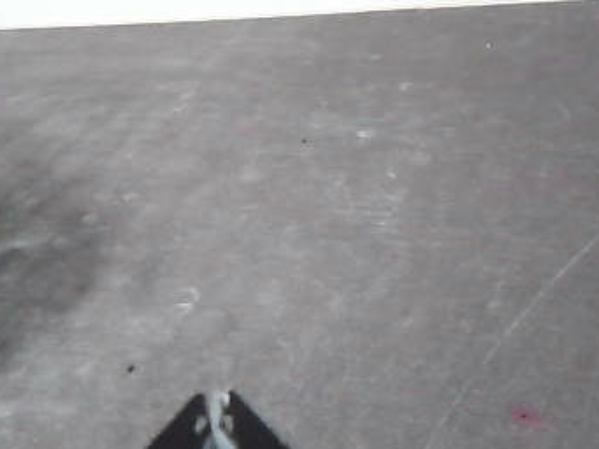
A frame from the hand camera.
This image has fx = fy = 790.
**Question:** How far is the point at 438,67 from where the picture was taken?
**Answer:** The camera is 24.6 inches from the point at 438,67.

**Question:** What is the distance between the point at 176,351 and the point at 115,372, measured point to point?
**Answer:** Straight line: 1.1 inches.

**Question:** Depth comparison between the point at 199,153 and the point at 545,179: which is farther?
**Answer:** The point at 199,153 sits farther back.

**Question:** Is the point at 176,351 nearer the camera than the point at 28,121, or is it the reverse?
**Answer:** The closer one is the point at 176,351.

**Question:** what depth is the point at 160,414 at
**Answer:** The depth is 12.3 inches.

